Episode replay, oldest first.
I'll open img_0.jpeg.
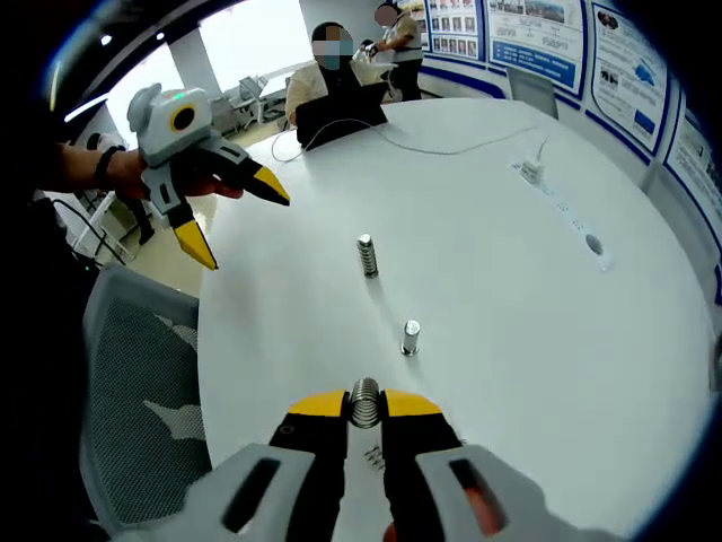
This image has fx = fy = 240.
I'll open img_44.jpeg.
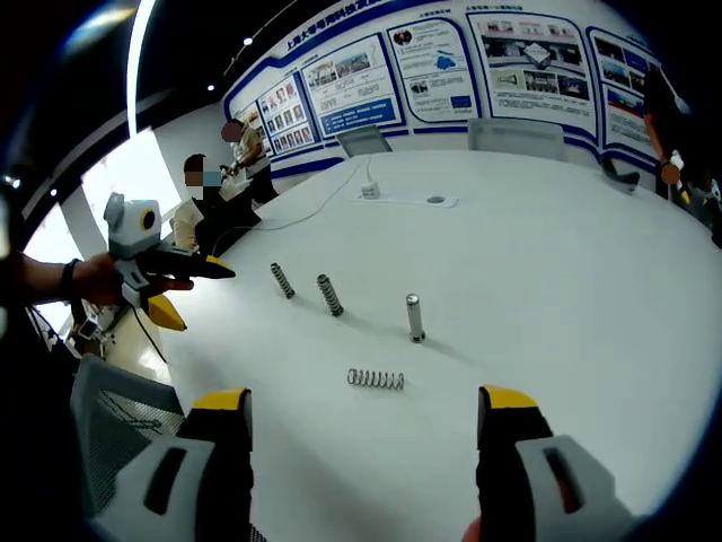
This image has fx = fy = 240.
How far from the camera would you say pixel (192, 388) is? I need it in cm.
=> 24.4 centimetres.
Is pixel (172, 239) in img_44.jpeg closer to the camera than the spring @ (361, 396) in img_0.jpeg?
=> No.
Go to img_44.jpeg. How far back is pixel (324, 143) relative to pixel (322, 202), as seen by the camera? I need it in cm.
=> 199.5 centimetres.
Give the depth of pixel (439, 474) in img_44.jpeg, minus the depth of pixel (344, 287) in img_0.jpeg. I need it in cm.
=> -13.5 centimetres.
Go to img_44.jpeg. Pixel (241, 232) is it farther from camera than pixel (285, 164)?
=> No.
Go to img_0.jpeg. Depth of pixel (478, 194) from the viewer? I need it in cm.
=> 32.2 centimetres.
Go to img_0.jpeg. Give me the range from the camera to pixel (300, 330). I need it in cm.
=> 24.4 centimetres.
